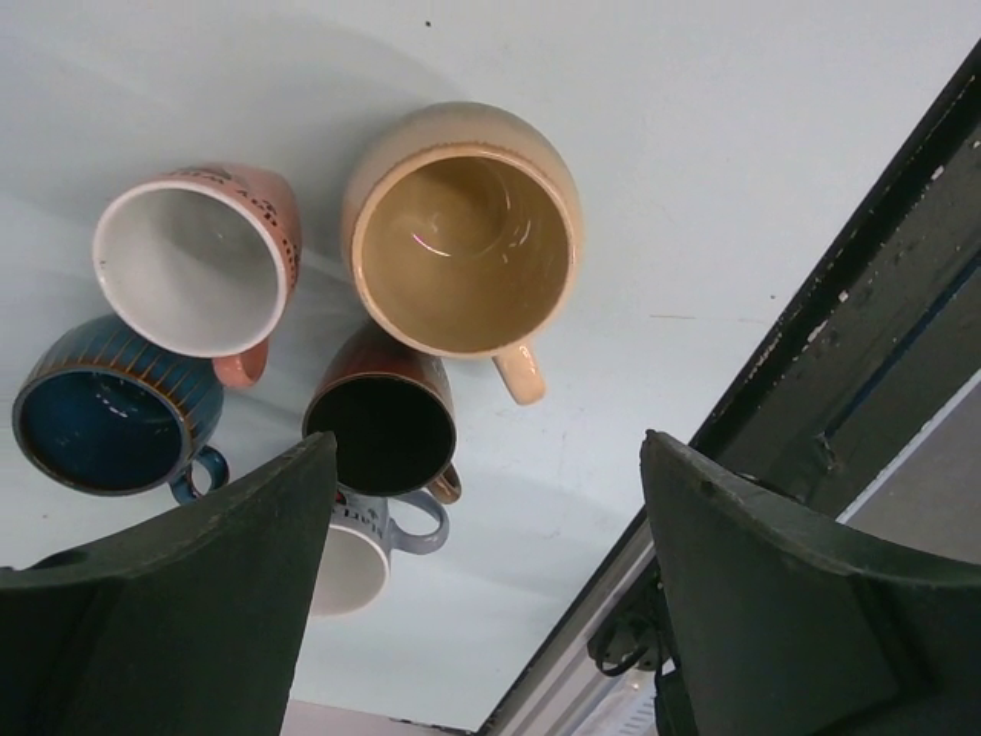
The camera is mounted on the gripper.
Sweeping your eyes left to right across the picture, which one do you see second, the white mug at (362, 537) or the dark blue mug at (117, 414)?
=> the white mug
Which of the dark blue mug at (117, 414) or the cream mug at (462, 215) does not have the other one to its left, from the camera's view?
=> the dark blue mug
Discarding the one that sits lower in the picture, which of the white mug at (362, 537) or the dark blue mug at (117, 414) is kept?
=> the dark blue mug
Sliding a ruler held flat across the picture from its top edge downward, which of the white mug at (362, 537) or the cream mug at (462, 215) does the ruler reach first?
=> the cream mug
